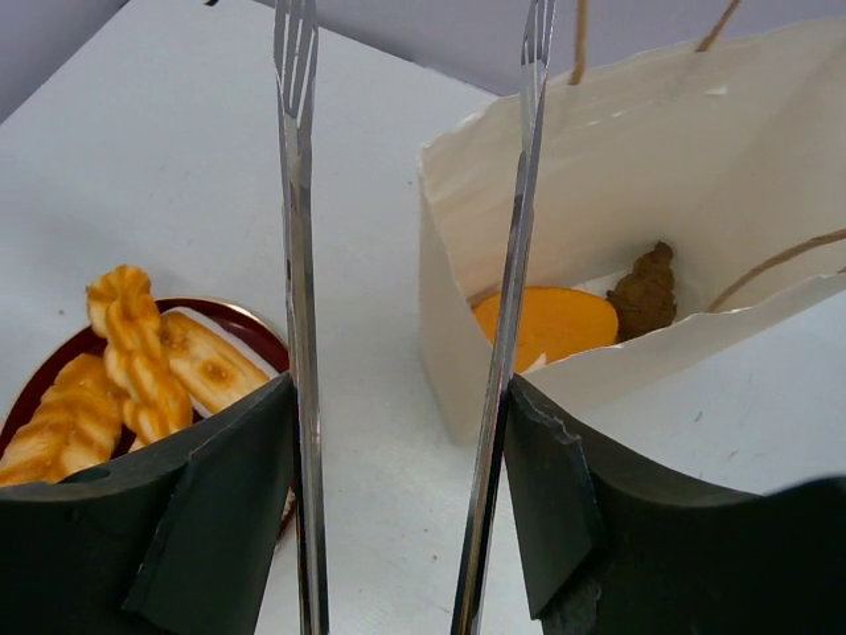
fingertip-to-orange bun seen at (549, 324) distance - 35.9 cm
